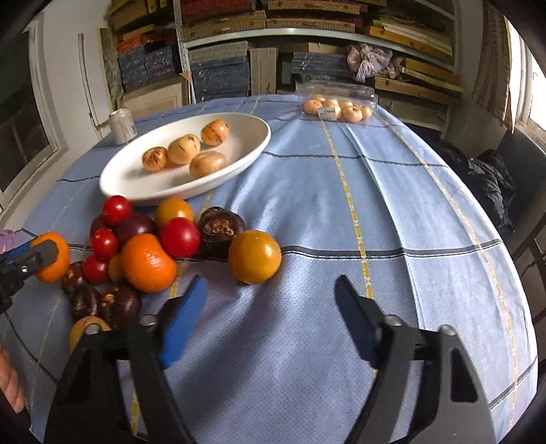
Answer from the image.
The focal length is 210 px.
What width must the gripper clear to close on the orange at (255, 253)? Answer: Somewhere near 0.036 meters.
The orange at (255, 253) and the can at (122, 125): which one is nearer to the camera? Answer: Pretty sure it's the orange.
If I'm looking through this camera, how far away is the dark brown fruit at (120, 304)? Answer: It's 0.117 meters away.
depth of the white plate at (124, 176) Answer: The white plate at (124, 176) sits about 0.258 meters away.
